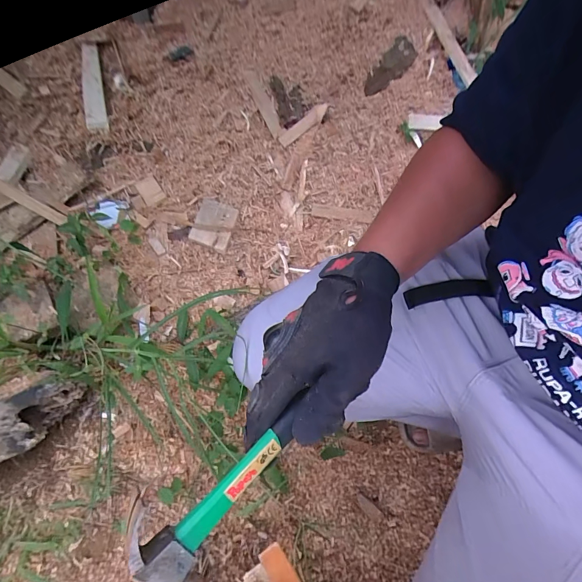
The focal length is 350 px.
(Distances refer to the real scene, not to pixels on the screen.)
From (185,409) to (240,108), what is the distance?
742mm

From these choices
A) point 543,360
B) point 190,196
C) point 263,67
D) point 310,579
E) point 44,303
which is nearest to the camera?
point 543,360

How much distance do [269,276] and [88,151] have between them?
1.832 ft

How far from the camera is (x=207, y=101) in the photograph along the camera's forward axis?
36.32 inches

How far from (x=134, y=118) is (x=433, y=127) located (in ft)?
2.595

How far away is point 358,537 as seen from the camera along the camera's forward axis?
617mm

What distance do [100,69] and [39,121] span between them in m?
0.211

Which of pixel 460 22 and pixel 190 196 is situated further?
pixel 460 22

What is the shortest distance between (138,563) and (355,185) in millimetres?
822

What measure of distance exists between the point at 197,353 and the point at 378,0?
1026 mm

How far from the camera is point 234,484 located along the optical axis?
25.7 cm

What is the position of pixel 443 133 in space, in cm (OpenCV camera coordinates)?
(15.6, -16.1, 36.2)

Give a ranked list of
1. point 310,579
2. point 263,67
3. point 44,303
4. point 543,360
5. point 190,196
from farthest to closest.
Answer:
point 263,67
point 190,196
point 44,303
point 310,579
point 543,360

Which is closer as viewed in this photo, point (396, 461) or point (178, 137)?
point (396, 461)

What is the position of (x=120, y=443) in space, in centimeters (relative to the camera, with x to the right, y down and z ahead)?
(-32.2, 28.8, 66.8)

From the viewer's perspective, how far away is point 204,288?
807mm

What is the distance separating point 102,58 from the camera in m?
0.950

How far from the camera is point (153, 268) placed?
807mm

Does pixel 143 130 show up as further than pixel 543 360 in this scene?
Yes

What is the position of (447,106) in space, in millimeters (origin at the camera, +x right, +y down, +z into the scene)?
(433, -511, 979)

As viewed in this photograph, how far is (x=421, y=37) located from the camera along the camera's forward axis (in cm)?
98.8

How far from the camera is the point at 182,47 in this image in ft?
3.164

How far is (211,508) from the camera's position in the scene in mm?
249
